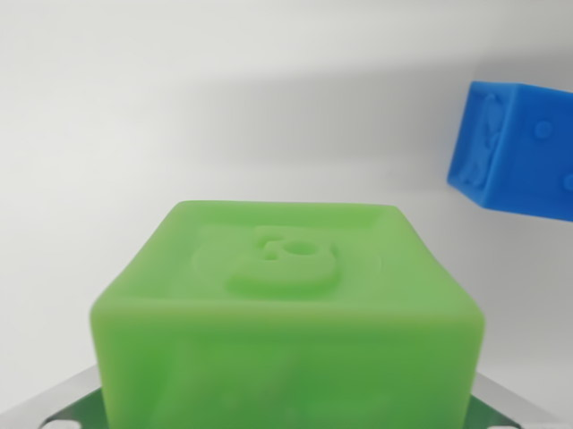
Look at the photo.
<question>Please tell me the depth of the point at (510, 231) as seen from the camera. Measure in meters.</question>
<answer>I'd estimate 0.257 m.</answer>
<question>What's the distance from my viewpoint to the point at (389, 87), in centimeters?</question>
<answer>Depth: 23.5 cm.</answer>
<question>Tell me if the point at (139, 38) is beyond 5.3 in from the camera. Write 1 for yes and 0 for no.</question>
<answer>1</answer>
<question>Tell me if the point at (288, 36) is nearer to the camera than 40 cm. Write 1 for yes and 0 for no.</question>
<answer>1</answer>
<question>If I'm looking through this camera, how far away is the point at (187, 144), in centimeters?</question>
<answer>About 24.4 cm from the camera.</answer>
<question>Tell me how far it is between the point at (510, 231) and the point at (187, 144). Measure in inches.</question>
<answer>Best guess: 7.3 in.</answer>
